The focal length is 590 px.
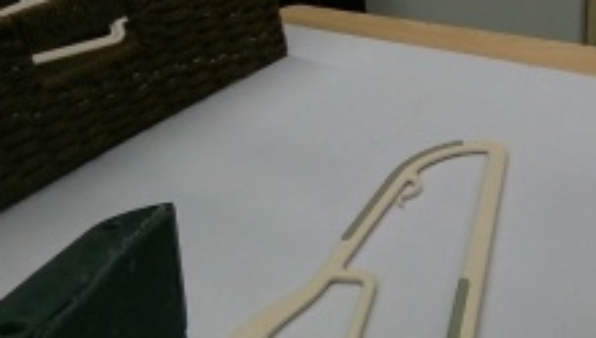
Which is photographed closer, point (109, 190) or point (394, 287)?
point (394, 287)

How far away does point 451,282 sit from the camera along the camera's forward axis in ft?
0.97

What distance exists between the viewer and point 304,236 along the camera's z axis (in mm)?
356

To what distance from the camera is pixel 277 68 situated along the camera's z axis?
57.6 centimetres

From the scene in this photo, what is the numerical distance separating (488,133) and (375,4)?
1.55 metres

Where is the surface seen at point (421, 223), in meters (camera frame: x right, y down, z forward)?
(0.073, 0.032, 0.339)

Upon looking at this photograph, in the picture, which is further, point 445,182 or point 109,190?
point 109,190

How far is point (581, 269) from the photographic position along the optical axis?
0.918 feet

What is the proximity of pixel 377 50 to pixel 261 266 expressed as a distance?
0.29 metres

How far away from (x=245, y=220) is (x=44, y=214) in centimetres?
15.8

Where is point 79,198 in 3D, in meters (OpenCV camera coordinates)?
(-0.156, 0.022, 0.453)

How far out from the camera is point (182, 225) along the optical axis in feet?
1.30

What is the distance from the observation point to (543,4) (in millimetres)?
1479

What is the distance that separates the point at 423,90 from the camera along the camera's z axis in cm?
47.4

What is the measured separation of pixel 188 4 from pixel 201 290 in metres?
0.27

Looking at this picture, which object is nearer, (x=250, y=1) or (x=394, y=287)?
(x=394, y=287)

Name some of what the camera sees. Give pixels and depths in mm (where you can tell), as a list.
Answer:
- basket (14, 112): 447 mm
- hanger (353, 301)

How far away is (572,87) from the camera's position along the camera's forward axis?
42.6cm
